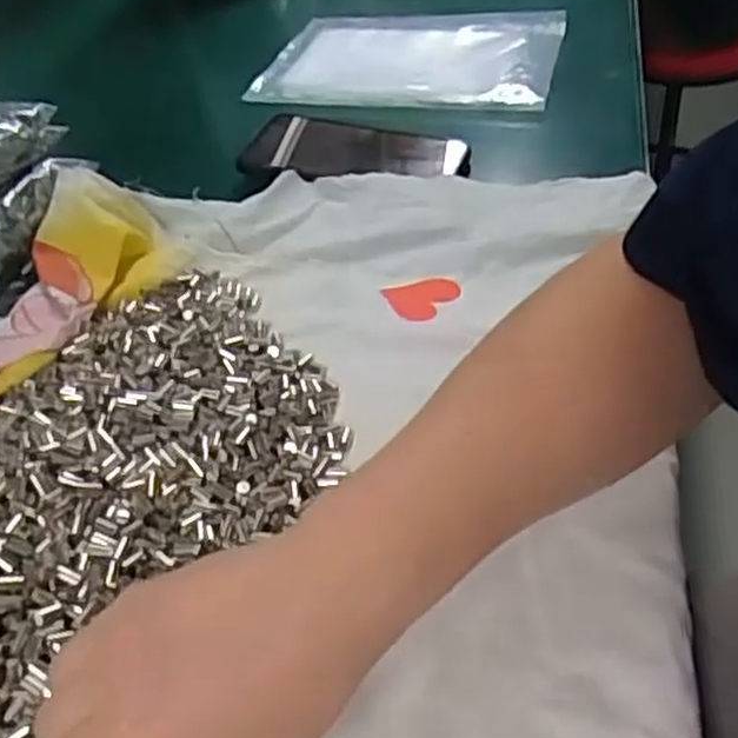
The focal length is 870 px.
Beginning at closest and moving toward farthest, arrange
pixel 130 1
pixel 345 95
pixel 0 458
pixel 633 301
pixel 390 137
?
pixel 633 301 < pixel 0 458 < pixel 390 137 < pixel 345 95 < pixel 130 1

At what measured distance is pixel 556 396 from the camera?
12.28 inches

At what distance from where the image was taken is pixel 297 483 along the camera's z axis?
41.4cm

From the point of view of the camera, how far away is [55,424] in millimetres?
424

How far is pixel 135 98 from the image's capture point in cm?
107.3

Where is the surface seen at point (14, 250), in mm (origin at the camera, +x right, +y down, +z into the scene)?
(-220, -75, 543)

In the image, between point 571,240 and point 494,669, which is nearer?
point 494,669

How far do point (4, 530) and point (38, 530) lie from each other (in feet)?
0.04

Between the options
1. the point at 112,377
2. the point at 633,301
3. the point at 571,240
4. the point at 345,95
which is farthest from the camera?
the point at 345,95

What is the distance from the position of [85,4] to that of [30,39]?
83 mm

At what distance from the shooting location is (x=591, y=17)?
1.16m

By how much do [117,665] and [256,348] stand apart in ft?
0.79

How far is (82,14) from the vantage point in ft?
3.37

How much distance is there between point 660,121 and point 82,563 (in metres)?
1.33

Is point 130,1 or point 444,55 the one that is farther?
point 130,1

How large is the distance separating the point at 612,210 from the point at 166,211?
30.6cm

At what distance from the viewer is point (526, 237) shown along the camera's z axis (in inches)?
21.58

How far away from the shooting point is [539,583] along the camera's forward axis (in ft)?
1.25

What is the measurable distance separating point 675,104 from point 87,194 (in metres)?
1.17

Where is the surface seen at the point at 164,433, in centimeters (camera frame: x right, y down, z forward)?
(-10.0, 3.1, 42.8)

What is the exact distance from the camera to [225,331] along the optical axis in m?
0.50

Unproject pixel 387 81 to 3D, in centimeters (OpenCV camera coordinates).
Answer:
(1.6, -24.9, 73.7)
